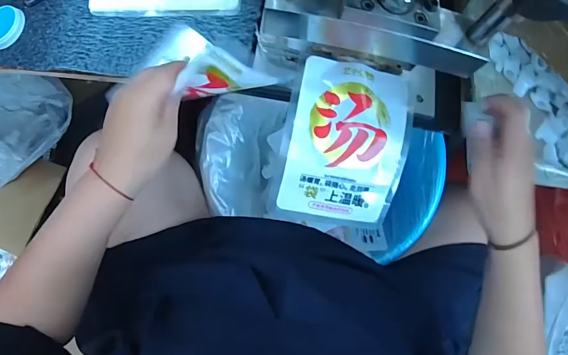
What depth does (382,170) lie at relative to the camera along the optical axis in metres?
0.396

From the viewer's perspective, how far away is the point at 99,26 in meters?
0.424

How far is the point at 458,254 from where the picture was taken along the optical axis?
62.8cm

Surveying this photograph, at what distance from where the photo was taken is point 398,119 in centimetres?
38.9

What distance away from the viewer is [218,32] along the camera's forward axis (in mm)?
430

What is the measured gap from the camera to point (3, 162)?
0.611 metres

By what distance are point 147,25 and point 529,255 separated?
1.590 ft

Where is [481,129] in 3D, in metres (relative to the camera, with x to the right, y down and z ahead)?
(0.176, -0.042, 0.318)

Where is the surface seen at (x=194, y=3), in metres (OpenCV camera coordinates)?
(-0.105, -0.210, 0.436)

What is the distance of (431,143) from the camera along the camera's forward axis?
0.601 m

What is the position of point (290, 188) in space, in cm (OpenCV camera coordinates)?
(0.7, 1.0, 39.0)

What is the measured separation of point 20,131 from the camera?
0.666 m

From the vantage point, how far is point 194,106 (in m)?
0.674
